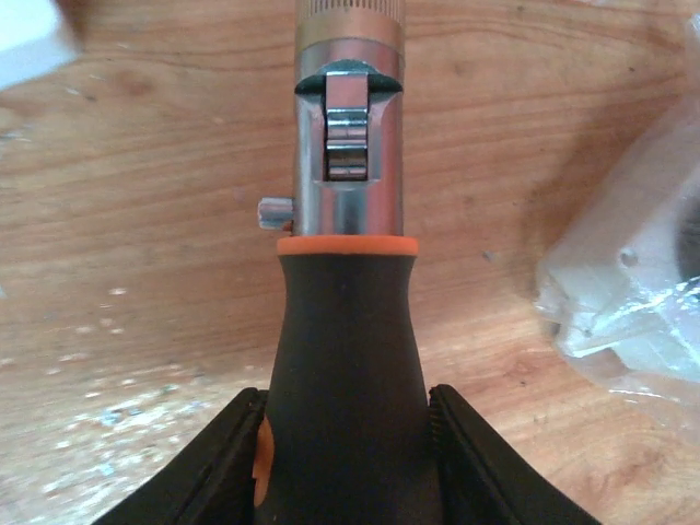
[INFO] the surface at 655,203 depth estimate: 13.3 centimeters
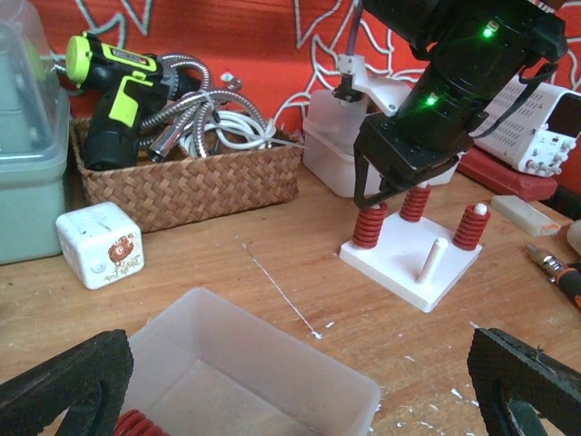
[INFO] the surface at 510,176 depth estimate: 62.3 centimeters
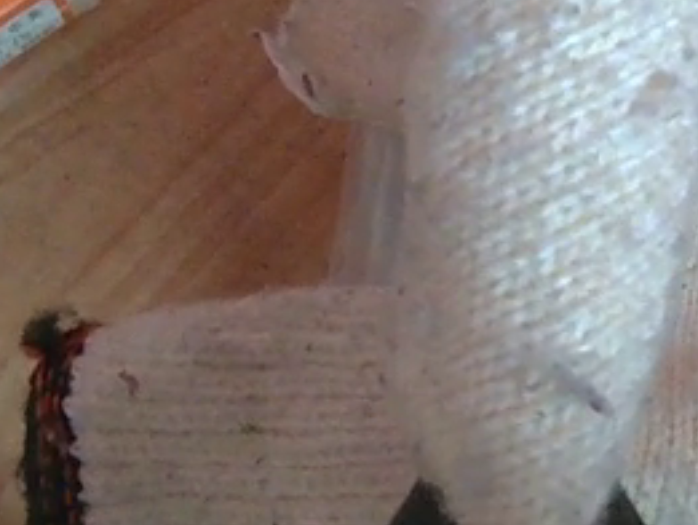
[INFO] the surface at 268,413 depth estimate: 10.9 centimeters
